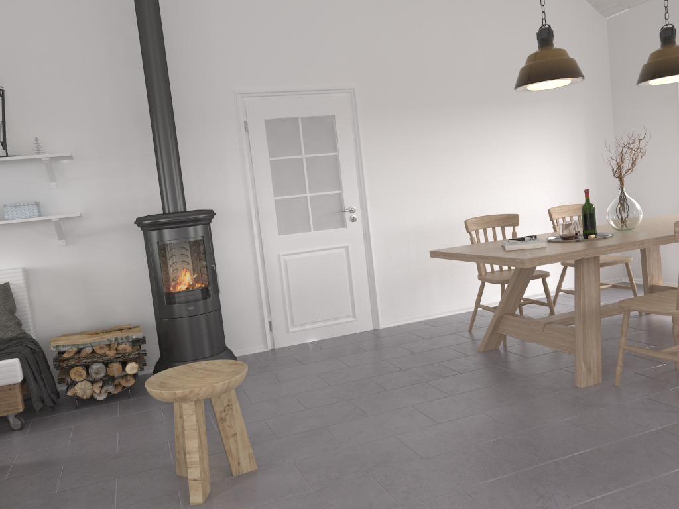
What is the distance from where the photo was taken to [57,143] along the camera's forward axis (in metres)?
4.18

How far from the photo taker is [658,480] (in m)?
2.17

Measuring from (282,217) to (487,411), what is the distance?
244 centimetres

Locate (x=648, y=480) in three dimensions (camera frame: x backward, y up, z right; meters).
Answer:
(-2.17, -0.84, 1.14)

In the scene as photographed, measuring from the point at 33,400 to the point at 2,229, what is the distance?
129 cm

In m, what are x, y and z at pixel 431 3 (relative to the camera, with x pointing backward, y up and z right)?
(-5.14, 2.19, 0.80)

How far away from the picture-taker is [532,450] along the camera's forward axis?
2.52 meters

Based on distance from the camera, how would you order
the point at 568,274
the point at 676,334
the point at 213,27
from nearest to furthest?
the point at 676,334 < the point at 213,27 < the point at 568,274

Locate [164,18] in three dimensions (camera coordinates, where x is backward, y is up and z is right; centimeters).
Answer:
(-439, 176, -131)

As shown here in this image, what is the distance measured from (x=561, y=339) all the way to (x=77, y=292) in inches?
131

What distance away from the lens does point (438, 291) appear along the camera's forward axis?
209 inches

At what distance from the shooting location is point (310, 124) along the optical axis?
4842 mm

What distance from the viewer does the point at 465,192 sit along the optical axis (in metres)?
5.35

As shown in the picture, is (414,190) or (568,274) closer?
(414,190)

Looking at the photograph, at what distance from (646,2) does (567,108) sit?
112 centimetres

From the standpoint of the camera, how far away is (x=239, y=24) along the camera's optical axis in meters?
4.58

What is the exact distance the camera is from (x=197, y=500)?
7.76 feet

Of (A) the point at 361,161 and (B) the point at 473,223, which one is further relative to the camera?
(A) the point at 361,161

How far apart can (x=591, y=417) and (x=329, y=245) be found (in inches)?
104

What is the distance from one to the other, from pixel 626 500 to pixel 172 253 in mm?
2953

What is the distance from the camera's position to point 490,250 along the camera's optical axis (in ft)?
11.6

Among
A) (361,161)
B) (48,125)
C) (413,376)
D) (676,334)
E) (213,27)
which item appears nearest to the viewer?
(676,334)

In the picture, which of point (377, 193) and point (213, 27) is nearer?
point (213, 27)
